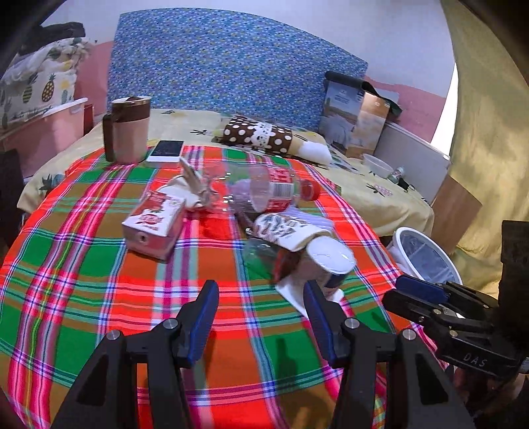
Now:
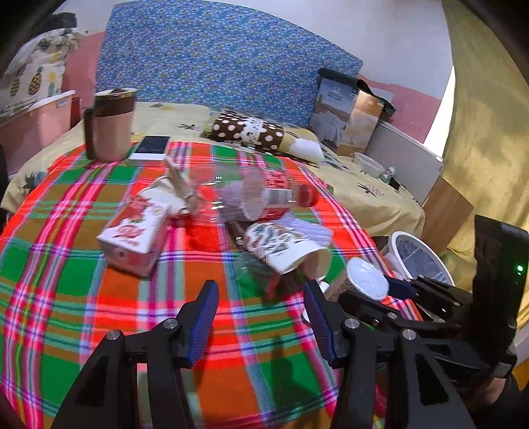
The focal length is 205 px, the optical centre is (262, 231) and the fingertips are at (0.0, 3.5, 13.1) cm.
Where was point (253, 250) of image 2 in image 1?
[263, 236]
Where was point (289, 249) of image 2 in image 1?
[296, 232]
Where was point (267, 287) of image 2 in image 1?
[273, 269]
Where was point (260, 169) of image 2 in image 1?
[265, 166]
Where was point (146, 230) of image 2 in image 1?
[165, 219]
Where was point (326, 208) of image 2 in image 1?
[331, 204]
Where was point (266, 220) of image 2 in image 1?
[272, 211]
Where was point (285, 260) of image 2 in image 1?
[293, 241]
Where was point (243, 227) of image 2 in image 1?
[252, 218]
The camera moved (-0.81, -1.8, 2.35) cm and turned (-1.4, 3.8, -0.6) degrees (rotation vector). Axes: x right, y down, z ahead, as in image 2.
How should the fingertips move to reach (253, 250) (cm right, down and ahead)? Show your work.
In image 1: (263, 236)
Lens distortion: small
With the camera's turn undone = (263, 236) rotated by (1.4, -3.8, 0.6) degrees = (249, 231)
Disparity in y = 231 - 250 = -19 px
Pixels from centre = 231 - 231 = 0 px
Depth = (focal length * move down - pixels from centre * move ahead) / disparity = (205 * (-1.8) - 0 * 2.35) / (-19) = (-369 - 0) / (-19) = -369 / (-19) = 19.4 cm
Right of the camera = (x - centre x) * depth / focal length = (253 - 262) * 19.4 / 205 = -0.9 cm
Down from the camera = (y - centre y) * depth / focal length = (250 - 231) * 19.4 / 205 = 1.8 cm
From the fingertips = (right, down, depth) - fingertips = (-0.9, 1.8, 19.4) - (0.0, 3.5, 13.1) = (-0.9, -1.7, 6.3) cm
Would the fingertips close on that exact spot? no
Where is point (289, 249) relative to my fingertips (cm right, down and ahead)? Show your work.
In image 1: (296, 232)
Lens distortion: small
With the camera's turn undone = (296, 232) rotated by (1.4, -3.8, 0.6) degrees = (282, 227)
Disparity in y = 227 - 249 = -22 px
Pixels from centre = 227 - 231 = -4 px
Depth = (focal length * move down - pixels from centre * move ahead) / disparity = (205 * (-1.8) - (-4) * 2.35) / (-22) = (-369 - (-9.4)) / (-22) = -359.6 / (-22) = 16.3 cm
Right of the camera = (x - centre x) * depth / focal length = (289 - 262) * 16.3 / 205 = 2.1 cm
Down from the camera = (y - centre y) * depth / focal length = (249 - 231) * 16.3 / 205 = 1.4 cm
From the fingertips = (right, down, depth) - fingertips = (2.1, 1.4, 16.3) - (0.0, 3.5, 13.1) = (2.1, -2.1, 3.2) cm
Would the fingertips close on that exact spot? no
